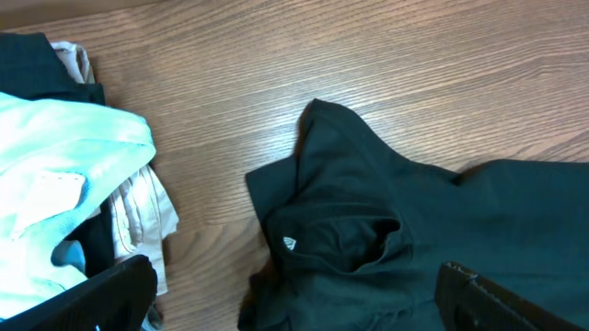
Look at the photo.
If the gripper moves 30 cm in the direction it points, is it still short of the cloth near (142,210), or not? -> no
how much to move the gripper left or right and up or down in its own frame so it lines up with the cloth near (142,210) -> Aligning the claw with the cloth near (142,210) in the end effector's frame takes 15.1 cm to the left and 9.6 cm down.
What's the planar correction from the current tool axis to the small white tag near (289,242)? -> The sideways and vertical offset from the gripper's axis to the small white tag near (289,242) is 0.6 cm to the left and 12.9 cm down.
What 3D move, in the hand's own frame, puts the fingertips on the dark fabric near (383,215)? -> In the end effector's own frame, reaching the dark fabric near (383,215) takes a move of 9.1 cm to the right, 11.1 cm down and 18.6 cm forward.
